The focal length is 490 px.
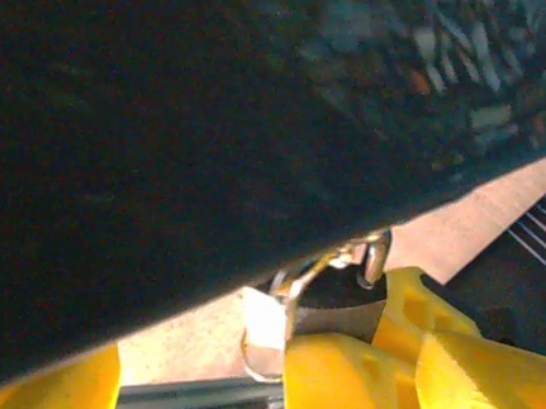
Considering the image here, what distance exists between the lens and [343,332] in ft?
0.397

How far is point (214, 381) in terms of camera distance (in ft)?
1.630

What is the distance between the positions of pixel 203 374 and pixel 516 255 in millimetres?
519

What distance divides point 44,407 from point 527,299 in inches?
30.79

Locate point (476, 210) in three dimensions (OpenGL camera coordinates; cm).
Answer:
(24.0, -0.7, -58.7)

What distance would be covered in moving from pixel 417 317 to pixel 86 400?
0.097 metres

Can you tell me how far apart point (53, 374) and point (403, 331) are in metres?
0.091

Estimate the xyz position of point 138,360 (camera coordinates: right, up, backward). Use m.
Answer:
(-0.101, -0.117, -0.374)

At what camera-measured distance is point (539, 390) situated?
72 mm

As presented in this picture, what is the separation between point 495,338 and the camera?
0.558 feet

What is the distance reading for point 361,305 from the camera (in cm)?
11.6

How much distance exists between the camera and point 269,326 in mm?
125

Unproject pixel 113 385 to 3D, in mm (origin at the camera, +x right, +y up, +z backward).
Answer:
(-30, -33, -92)

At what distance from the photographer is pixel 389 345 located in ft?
0.438

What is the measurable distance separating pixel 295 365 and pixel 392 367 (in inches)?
0.94

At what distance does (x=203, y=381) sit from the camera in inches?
18.85

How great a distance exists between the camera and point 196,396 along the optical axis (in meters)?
0.498
